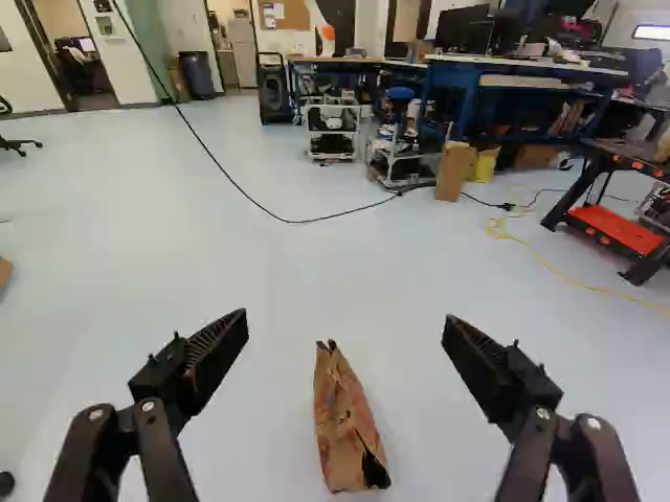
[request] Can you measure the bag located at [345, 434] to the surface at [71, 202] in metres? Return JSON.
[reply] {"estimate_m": 2.59}
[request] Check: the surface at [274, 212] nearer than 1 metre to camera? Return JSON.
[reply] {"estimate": false}
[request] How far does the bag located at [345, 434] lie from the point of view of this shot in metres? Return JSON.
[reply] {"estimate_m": 0.59}
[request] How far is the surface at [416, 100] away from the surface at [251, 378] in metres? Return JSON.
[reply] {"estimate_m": 2.81}
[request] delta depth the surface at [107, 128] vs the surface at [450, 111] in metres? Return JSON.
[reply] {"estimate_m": 1.30}
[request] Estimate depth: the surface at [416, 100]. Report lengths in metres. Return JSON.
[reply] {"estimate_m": 2.51}
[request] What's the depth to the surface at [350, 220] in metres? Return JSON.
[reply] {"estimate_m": 1.75}
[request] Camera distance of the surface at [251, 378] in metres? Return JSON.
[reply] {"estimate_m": 0.93}
